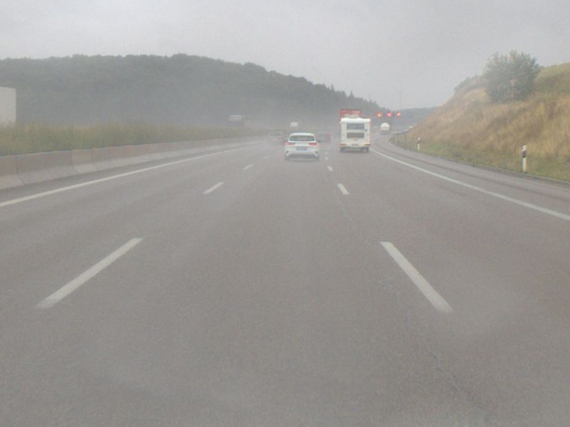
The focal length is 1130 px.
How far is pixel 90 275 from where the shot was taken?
11.8 m

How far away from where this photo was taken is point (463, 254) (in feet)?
47.5

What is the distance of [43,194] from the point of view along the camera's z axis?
2676 centimetres

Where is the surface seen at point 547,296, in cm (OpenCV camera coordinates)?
(250, 75, 1083)

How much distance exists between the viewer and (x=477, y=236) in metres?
17.0

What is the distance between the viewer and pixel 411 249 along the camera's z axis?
15179mm

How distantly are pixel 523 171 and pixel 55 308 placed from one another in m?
35.9

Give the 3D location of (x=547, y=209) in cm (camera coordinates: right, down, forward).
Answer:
(533, -7, 2299)

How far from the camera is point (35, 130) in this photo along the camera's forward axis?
34.5m

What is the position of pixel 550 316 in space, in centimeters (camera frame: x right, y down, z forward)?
(227, 83, 970)

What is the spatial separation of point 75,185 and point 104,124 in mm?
17593

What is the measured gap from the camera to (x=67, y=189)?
28657 millimetres

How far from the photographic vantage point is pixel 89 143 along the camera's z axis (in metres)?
42.4

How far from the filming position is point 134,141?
52.7 metres
